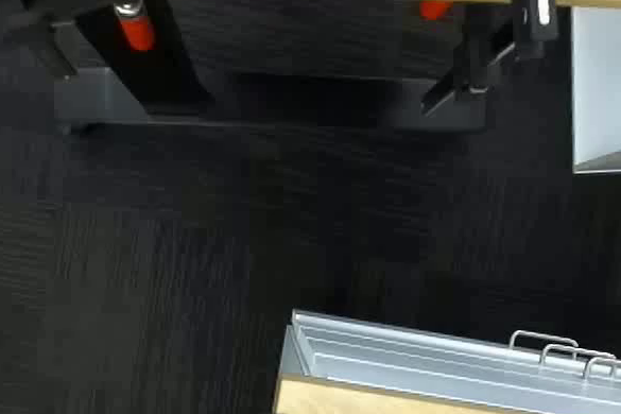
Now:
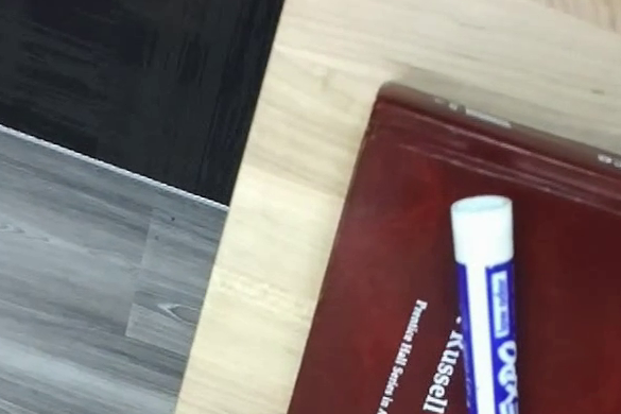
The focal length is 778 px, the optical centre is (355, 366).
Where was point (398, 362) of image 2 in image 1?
out of view
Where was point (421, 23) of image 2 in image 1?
out of view
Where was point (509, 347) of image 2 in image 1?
out of view
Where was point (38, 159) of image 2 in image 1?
out of view
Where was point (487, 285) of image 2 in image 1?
out of view
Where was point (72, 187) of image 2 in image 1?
out of view
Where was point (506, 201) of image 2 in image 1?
out of view
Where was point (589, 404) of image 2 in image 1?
out of view
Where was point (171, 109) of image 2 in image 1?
out of view
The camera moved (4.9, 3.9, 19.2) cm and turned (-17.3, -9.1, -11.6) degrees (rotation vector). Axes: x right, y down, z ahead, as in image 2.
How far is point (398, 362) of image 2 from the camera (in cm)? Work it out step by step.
In image 1: out of view, so can't triangulate
Depth ≈ 27.8 cm
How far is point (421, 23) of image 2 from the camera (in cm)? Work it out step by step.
In image 1: out of view, so can't triangulate
Depth ≈ 26.6 cm
